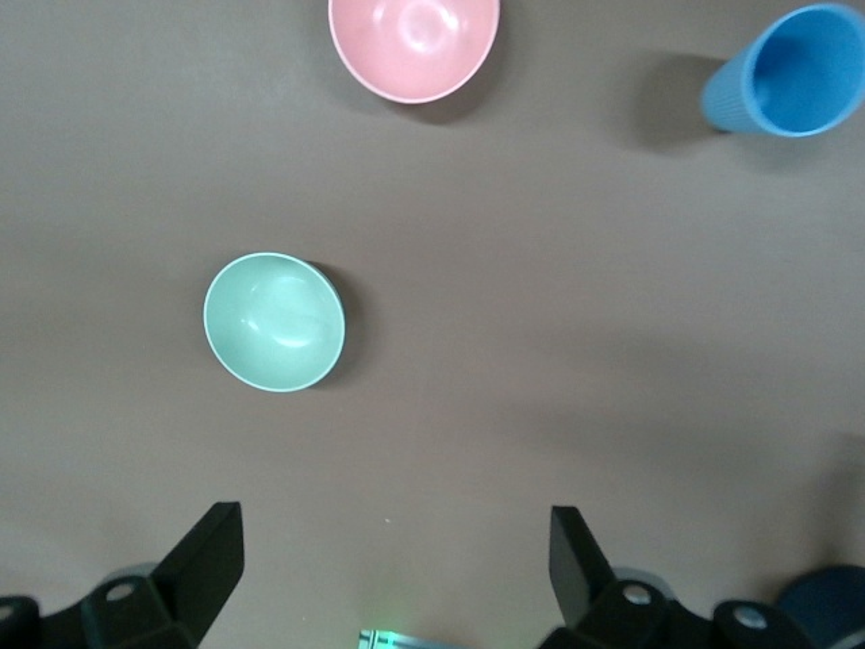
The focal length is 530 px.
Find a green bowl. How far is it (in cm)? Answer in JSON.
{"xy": [275, 318], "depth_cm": 54.5}
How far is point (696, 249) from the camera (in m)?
0.499
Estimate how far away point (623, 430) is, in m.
0.553
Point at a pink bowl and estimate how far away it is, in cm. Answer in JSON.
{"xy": [412, 50], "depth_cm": 46.3}
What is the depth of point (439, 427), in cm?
56.7
